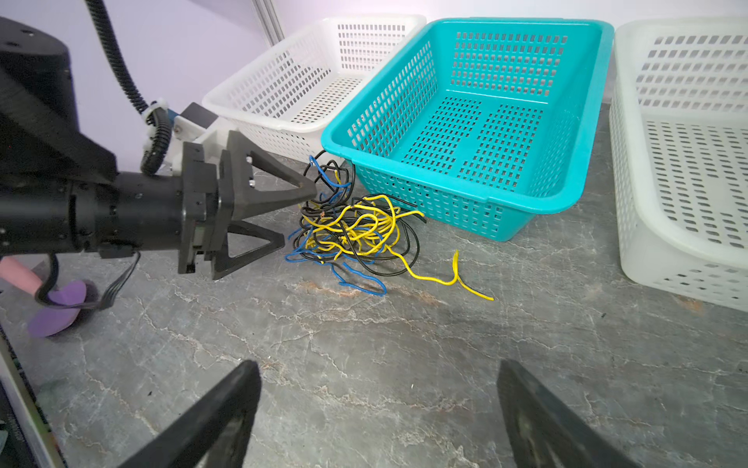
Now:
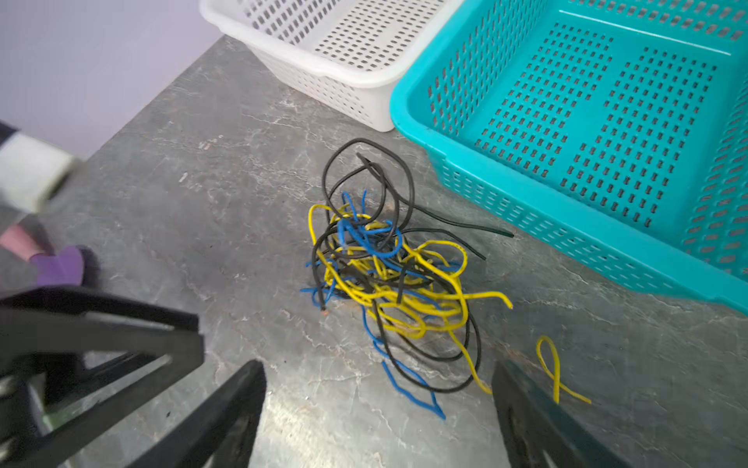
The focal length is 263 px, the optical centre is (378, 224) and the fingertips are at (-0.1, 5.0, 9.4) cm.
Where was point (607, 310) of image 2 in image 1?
[486, 258]
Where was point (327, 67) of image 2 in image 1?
[285, 124]
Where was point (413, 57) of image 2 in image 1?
[339, 109]
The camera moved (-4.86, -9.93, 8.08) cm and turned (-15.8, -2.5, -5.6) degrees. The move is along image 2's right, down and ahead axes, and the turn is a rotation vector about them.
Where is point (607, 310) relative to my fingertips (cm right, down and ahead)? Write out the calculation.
Same point in image 1: (486, 258)
Lens distortion: small
With the camera's turn undone = (486, 258) rotated by (15.8, 2.5, 5.6) degrees = (499, 196)
Parallax in y = 196 − 310 = -114 px
Pixels from centre = 196 − 224 = -28 px
Depth = (focal length × move down − pixels from centre × move ahead) / parallax = (263 × (-9.93) − (-28) × 8.08) / (-114) = (-2611.59 − (-226.24)) / (-114) = -2385.35 / (-114) = 20.9 cm
Right of the camera ≈ 18.2 cm
Down from the camera ≈ 6.4 cm
From the fingertips = (right, down, depth) − fingertips = (18.2, 6.4, 20.9) − (-0.1, 5.0, 9.4) = (18.3, 1.4, 11.5) cm
Would the fingertips close on that exact spot? no
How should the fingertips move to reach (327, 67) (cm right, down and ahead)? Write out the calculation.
Same point in image 1: (285, 124)
Lens distortion: small
With the camera's turn undone = (285, 124) rotated by (15.8, 2.5, 5.6) degrees = (299, 21)
Parallax in y = 21 − 67 = -46 px
Pixels from centre = 21 − 224 = -203 px
Depth = (focal length × move down − pixels from centre × move ahead) / parallax = (263 × (-9.93) − (-203) × 8.08) / (-46) = (-2611.59 − (-1640.24)) / (-46) = -971.35 / (-46) = 21.1 cm
Right of the camera ≈ -4.1 cm
Down from the camera ≈ -11.8 cm
From the fingertips = (right, down, depth) − fingertips = (-4.1, -11.8, 21.1) − (-0.1, 5.0, 9.4) = (-4.0, -16.8, 11.7) cm
Would the fingertips close on that exact spot? no
